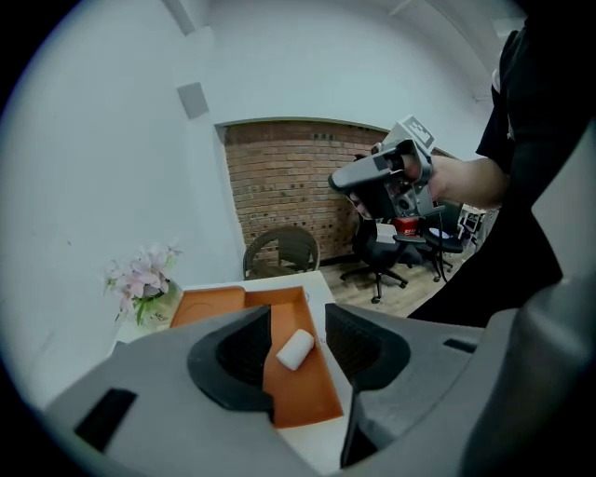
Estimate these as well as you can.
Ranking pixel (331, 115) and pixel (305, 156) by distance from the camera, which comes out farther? pixel (305, 156)
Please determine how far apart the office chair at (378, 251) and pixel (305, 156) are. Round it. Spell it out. ninety-nine centimetres
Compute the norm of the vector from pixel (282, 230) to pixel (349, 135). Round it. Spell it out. one hundred three centimetres
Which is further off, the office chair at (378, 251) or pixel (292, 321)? the office chair at (378, 251)
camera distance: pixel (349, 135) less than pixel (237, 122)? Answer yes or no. no
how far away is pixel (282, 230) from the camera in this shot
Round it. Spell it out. one hundred two centimetres
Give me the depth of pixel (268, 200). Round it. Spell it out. one hundred eighteen centimetres
